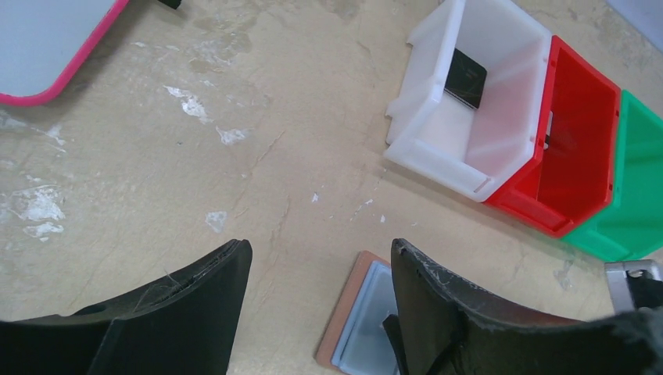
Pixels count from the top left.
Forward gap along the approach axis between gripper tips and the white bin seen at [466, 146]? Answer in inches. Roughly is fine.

Roughly 8 in

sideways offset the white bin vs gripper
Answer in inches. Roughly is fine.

6 in to the right

